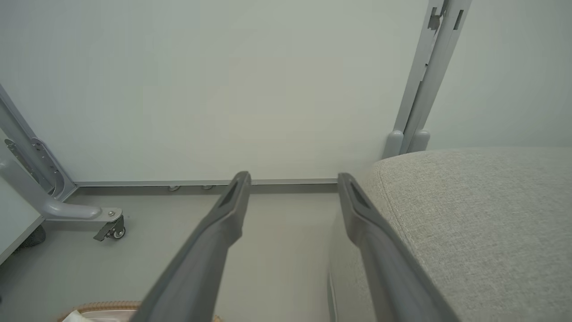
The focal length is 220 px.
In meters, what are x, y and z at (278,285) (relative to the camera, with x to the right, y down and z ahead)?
(-0.016, 0.279, 0.484)

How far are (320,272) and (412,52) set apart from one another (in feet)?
1.720

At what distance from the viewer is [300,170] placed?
0.635 metres

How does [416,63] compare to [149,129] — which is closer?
[416,63]

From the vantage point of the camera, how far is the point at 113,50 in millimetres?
445

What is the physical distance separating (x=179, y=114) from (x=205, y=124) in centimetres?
6.4

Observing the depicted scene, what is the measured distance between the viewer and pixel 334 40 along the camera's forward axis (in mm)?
441

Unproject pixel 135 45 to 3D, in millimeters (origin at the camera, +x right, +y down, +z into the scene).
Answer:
(-309, -238, 441)

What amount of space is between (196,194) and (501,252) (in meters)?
0.724

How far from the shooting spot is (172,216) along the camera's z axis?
2.135ft

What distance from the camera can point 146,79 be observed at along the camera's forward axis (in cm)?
48.2

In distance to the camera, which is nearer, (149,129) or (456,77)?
(456,77)

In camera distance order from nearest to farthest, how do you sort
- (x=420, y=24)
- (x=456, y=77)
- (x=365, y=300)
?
(x=365, y=300), (x=420, y=24), (x=456, y=77)

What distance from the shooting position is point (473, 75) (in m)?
0.476

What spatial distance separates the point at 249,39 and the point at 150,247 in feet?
1.859

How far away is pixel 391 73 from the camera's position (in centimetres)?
47.8

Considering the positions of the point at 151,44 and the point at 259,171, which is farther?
the point at 259,171

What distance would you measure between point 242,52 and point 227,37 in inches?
1.59

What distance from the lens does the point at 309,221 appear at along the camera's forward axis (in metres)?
0.623

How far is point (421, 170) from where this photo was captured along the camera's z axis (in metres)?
0.265

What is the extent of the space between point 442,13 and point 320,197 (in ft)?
1.746

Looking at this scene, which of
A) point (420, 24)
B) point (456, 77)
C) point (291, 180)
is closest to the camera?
point (420, 24)

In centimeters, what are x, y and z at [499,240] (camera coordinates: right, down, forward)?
(17.7, 6.6, 17.3)
